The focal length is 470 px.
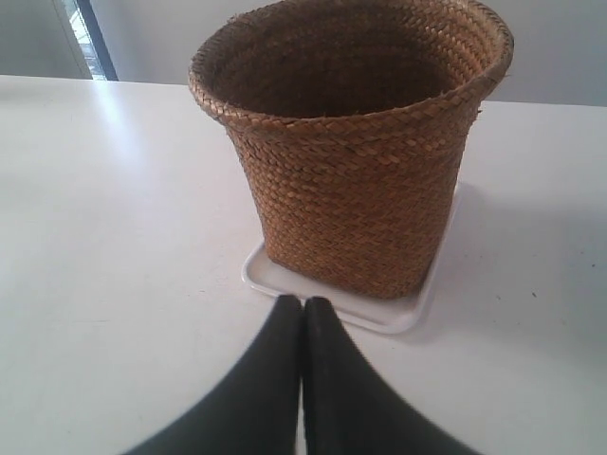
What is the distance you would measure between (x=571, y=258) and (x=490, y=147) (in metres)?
0.224

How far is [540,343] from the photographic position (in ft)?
1.346

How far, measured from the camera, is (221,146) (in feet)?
2.438

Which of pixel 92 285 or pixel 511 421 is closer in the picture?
pixel 511 421

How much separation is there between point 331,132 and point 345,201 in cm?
8.4

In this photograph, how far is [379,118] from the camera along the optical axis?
0.289 meters

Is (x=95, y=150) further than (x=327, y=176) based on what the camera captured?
Yes

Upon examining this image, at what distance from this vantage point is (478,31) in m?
0.394

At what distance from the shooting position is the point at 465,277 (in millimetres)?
479

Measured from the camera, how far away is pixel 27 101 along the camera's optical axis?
0.986m

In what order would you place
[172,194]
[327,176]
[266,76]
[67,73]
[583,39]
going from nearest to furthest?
[327,176] → [266,76] → [172,194] → [583,39] → [67,73]

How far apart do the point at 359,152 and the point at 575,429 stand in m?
0.263

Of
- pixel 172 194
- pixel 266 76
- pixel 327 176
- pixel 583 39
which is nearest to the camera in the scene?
pixel 327 176

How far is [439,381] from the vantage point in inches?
15.46

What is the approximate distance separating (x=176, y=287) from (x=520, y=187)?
0.428 meters

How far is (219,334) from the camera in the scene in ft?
1.495

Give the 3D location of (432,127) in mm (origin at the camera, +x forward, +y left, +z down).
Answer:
(316, -88, -54)

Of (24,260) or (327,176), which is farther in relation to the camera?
(24,260)

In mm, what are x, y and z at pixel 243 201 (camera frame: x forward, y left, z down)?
(621, 78, -8)

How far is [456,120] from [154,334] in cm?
34.4

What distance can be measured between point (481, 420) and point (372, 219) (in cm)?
17.5

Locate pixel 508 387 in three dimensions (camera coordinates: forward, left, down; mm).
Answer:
(382, -167, 146)

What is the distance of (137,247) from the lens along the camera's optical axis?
572mm
